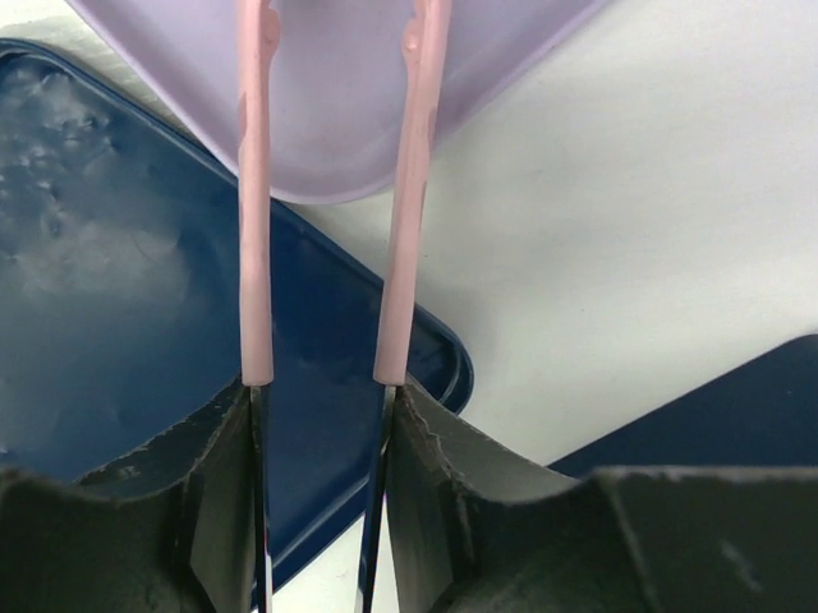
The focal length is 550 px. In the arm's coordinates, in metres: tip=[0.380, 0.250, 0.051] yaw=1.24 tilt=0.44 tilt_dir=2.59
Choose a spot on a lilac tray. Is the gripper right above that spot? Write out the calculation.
Lilac tray: pixel (336, 67)
Where the gripper would land: (311, 307)
Error right in the picture ≈ 0.009 m
Error up in the picture ≈ 0.074 m
Picture right, in the arm's axes = (cos(yaw), sin(yaw)) = (cos(1.24), sin(1.24)) = (0.325, 0.946)
Picture up, in the arm's axes = (-sin(yaw), cos(yaw)) = (-0.946, 0.325)
Move = error right · picture right + error up · picture up = 0.009 · (0.325, 0.946) + 0.074 · (-0.946, 0.325) = (-0.067, 0.033) m
Goal = tip + move = (0.380, 0.250) + (-0.067, 0.033) = (0.313, 0.283) m
Distance to move = √((-0.067)² + 0.033²) = 0.075 m
Lined up (within 0.02 m)? 0.075 ≥ 0.02, so no
